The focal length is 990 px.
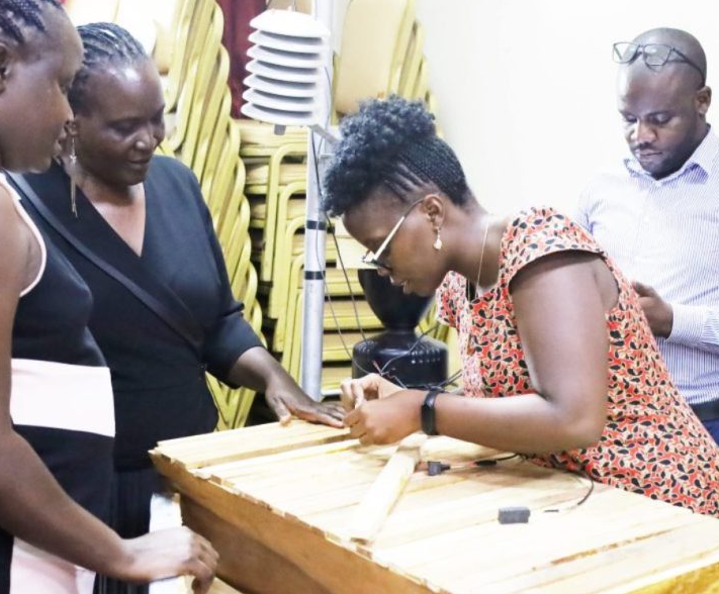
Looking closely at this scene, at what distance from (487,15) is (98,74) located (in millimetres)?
2388

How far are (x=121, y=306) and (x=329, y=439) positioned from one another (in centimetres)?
46

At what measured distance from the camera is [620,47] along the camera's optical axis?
3.01 m

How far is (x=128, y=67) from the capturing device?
1.64 metres

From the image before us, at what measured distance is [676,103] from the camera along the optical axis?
2113 millimetres

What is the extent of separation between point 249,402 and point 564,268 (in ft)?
8.22

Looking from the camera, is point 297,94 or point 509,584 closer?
point 509,584

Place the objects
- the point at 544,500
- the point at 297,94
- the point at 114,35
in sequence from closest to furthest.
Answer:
1. the point at 544,500
2. the point at 114,35
3. the point at 297,94

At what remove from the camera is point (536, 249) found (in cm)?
122

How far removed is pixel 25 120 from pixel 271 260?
239 centimetres

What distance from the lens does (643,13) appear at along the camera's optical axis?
310cm

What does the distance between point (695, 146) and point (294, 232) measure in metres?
1.65

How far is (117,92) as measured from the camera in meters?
1.63

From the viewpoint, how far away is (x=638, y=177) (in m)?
2.26

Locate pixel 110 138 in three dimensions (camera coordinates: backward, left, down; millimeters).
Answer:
(-1633, 412, -262)

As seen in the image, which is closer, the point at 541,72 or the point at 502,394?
the point at 502,394

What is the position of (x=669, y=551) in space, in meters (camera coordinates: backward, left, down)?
(-0.94, -0.29, 0.24)

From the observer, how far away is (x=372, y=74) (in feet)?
12.7

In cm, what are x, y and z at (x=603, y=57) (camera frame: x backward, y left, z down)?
(-324, -78, -77)

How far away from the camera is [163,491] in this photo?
5.28 ft

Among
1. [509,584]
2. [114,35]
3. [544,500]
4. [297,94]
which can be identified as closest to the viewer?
[509,584]

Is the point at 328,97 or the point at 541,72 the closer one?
the point at 328,97

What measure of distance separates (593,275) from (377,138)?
36 cm
